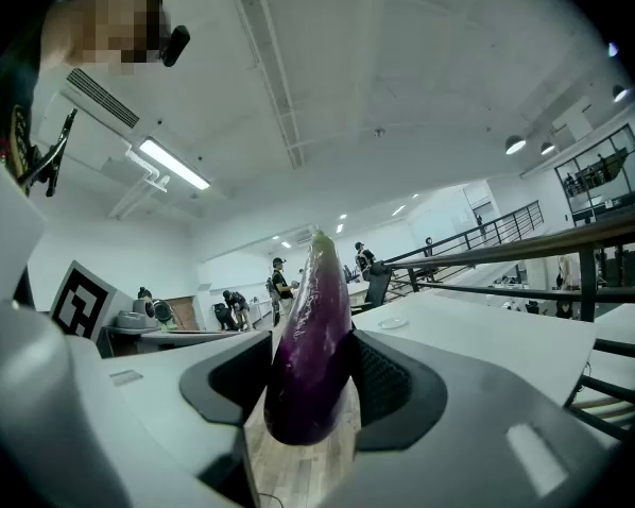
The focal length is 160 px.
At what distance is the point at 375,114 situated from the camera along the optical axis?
2.369 meters

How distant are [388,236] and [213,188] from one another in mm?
6506

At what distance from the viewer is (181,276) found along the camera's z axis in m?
2.742

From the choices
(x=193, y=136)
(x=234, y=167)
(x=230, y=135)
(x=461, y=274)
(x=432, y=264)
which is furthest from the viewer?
(x=461, y=274)

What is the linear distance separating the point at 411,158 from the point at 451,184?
125.6 cm

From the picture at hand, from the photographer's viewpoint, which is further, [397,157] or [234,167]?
[397,157]

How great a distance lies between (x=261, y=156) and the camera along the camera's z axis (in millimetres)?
2579

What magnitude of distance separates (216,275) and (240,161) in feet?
9.664

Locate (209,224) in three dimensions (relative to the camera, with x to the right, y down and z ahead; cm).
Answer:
(-245.9, -67.0, 320.3)

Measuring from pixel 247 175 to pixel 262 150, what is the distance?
0.700 metres

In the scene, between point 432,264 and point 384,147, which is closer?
point 432,264

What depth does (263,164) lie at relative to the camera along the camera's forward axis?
278.5 cm

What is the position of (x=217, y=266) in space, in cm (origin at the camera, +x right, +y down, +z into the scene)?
(-276.8, 33.9, 396.8)

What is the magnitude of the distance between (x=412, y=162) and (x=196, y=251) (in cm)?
541.6

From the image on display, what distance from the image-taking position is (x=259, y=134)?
6.877 feet

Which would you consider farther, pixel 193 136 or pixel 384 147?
pixel 384 147

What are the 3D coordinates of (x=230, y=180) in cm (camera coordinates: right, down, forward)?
(-175.2, -150.4, 283.5)

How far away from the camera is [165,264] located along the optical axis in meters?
2.416

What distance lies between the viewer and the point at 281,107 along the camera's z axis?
5.824 feet

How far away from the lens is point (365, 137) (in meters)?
2.985

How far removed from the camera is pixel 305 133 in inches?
94.65

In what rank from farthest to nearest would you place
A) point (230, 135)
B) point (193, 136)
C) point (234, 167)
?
point (234, 167) > point (230, 135) > point (193, 136)

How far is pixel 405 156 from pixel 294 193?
105.68 inches
